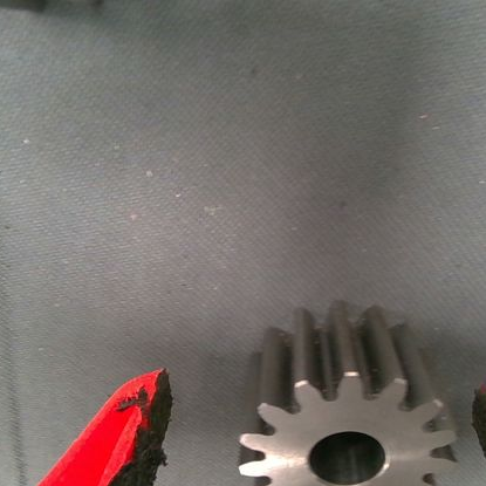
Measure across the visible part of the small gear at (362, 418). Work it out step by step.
Physical span ≈ 3.7 cm
Edges: (262, 394), (454, 440)
Span in pixels = √((454 − 262)² + (440 − 394)²) = 197 px
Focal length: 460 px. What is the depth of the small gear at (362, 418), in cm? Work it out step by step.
Distance from the camera = focal length × physical span / span in pixels = 460 × 3.7 / 197 = 8.6 cm
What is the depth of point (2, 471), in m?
0.13
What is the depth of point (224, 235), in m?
0.10
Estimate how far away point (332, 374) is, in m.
0.09
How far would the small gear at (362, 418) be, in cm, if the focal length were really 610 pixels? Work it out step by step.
Distance from the camera = focal length × physical span / span in pixels = 610 × 3.7 / 197 = 11.5 cm
